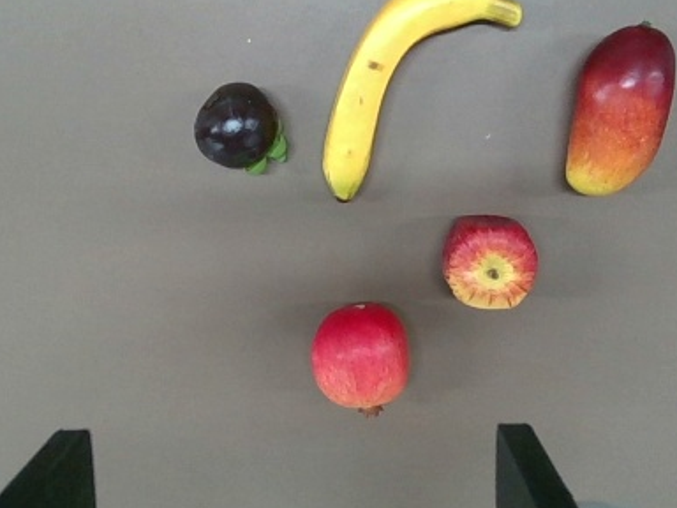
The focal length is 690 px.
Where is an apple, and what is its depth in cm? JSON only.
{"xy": [492, 261], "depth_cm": 46.9}
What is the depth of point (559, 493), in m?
0.12
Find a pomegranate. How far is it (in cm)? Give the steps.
Position in the image: (360, 355)
Edges: (360, 304), (360, 410)
Span in the image = 410 - 304 = 106 px
Real span: about 7.7 cm
Depth = focal length * real span / span in the image = 690 * 7.7 / 106 = 50.1 cm
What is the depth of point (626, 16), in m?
0.49
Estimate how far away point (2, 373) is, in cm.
59.8
